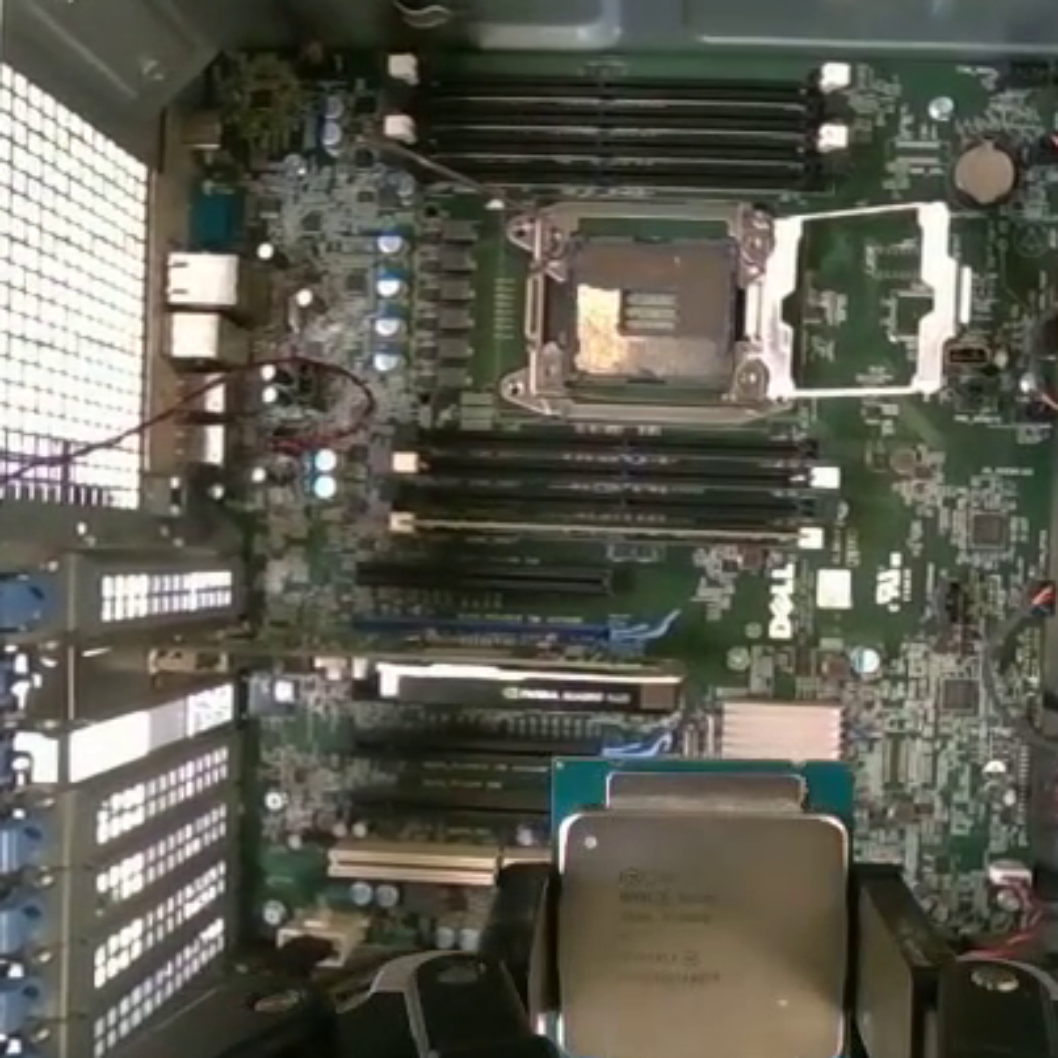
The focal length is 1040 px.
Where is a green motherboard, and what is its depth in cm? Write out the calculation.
Location: (647, 434)
Endpoints: (237, 503), (1049, 495)
Size in the image = sqrt((1049 - 237)^2 + (503 - 495)^2) = 812 px
True size: about 28.9 cm
Distance = focal length * true size / size in the image = 1040 * 28.9 / 812 = 37.0 cm
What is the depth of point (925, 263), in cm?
33.3
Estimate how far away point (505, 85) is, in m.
0.363
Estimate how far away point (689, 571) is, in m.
0.369
